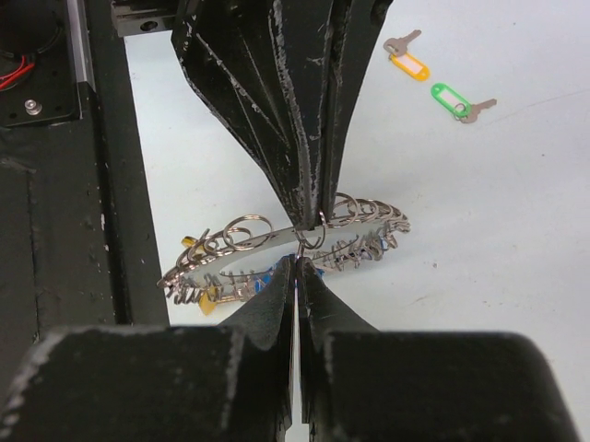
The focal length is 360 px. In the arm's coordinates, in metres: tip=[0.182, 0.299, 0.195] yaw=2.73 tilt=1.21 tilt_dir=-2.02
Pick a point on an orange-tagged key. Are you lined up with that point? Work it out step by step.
Orange-tagged key: at (412, 66)
Going straight down, the gripper lands at: (279, 306)
Error right in the image ≈ 0.145 m
Error up in the image ≈ 0.264 m
Image right, in the arm's axes = (cos(yaw), sin(yaw)) = (cos(2.73), sin(2.73)) = (-0.916, 0.400)
Image up, in the arm's axes = (-sin(yaw), cos(yaw)) = (-0.400, -0.916)
Move = error right · image right + error up · image up = 0.145 · (-0.916, 0.400) + 0.264 · (-0.400, -0.916) = (-0.238, -0.184) m
Target = tip + move = (0.182, 0.299) + (-0.238, -0.184) = (-0.056, 0.115) m
Length of the move = √((-0.238)² + (-0.184)²) = 0.301 m
Lined up (within 0.02 m)? 0.301 ≥ 0.02, so no
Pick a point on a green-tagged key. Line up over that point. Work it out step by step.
Green-tagged key: at (443, 94)
Going straight down, the gripper lands at: (279, 306)
Error right in the image ≈ 0.178 m
Error up in the image ≈ 0.230 m
Image right, in the arm's axes = (cos(yaw), sin(yaw)) = (cos(2.73), sin(2.73)) = (-0.916, 0.400)
Image up, in the arm's axes = (-sin(yaw), cos(yaw)) = (-0.400, -0.916)
Move = error right · image right + error up · image up = 0.178 · (-0.916, 0.400) + 0.230 · (-0.400, -0.916) = (-0.255, -0.139) m
Target = tip + move = (0.182, 0.299) + (-0.255, -0.139) = (-0.073, 0.160) m
Length of the move = √((-0.255)² + (-0.139)²) = 0.290 m
Lined up before the move (within 0.02 m)? 0.290 ≥ 0.02, so no
